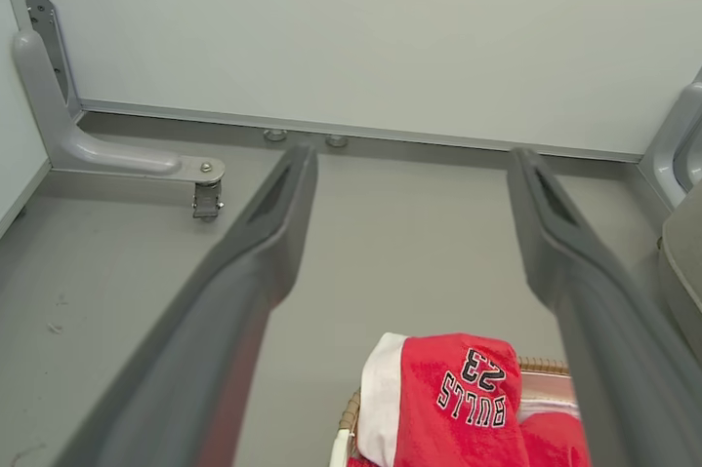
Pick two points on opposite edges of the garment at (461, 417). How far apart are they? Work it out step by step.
Physical size ≈ 13.8 cm
Edge pixels: (358, 417), (517, 417)
Apparent size = 517 - 358 = 159 px
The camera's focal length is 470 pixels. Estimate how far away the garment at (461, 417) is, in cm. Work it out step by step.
Distance from the camera = focal length * physical size / apparent size = 470 * 13.8 / 159 = 40.8 cm
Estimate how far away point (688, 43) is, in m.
0.749
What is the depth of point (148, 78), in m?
0.723
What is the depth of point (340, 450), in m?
0.348
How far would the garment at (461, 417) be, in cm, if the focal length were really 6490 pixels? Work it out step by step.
Distance from the camera = focal length * physical size / apparent size = 6490 * 13.8 / 159 = 563.3 cm
